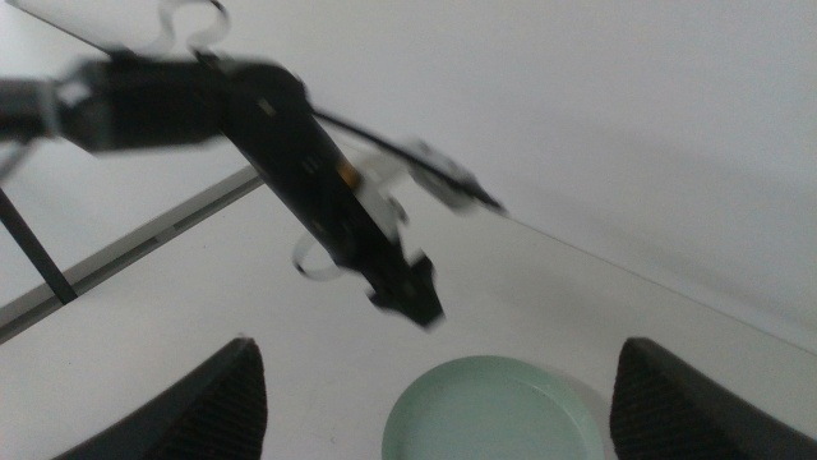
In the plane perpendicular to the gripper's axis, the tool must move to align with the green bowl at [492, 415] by 69 millimetres right and 276 millimetres down.
